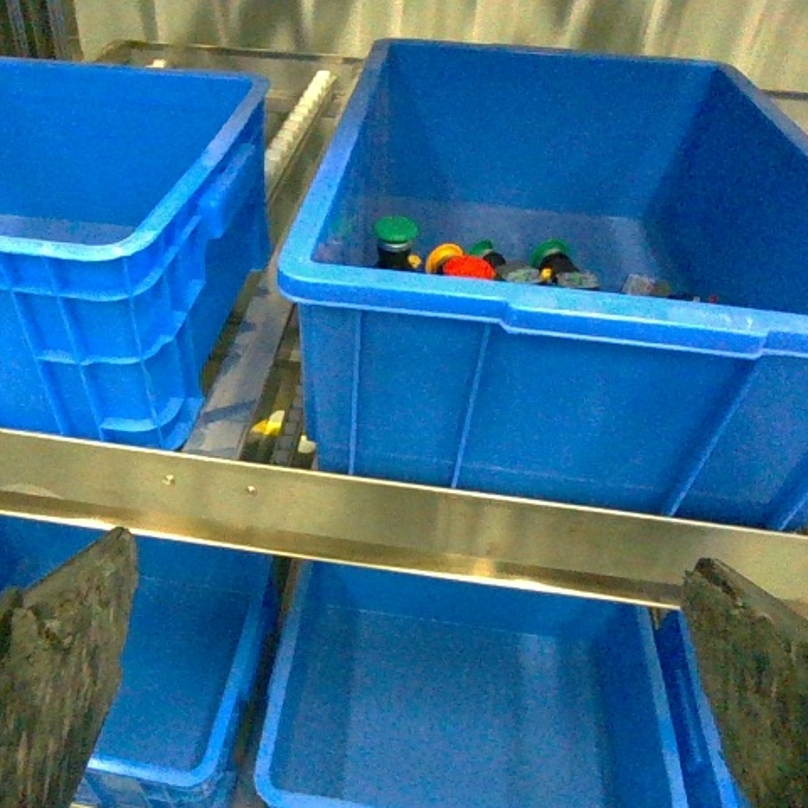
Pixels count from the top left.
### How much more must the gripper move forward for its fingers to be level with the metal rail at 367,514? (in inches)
9.4 in

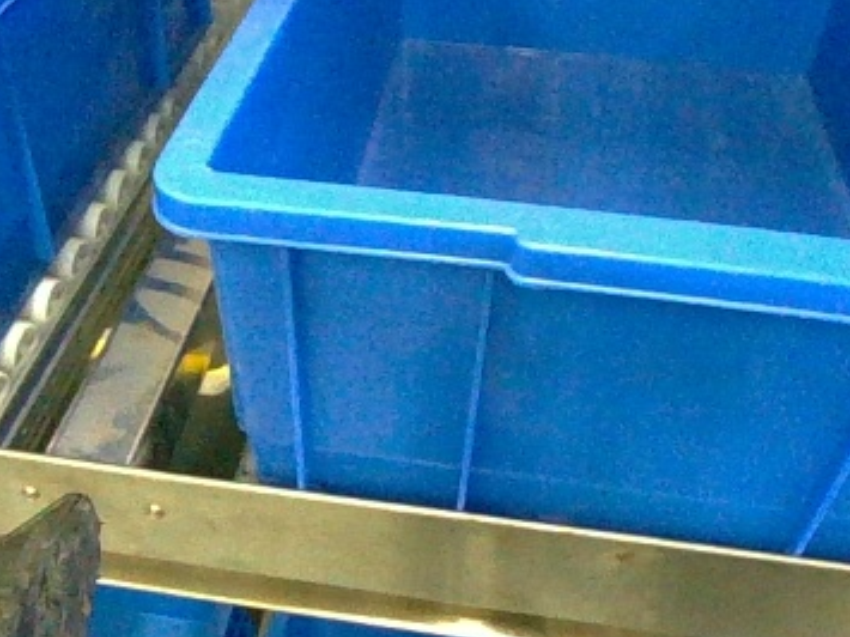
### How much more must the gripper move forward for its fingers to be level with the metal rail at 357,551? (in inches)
8.3 in

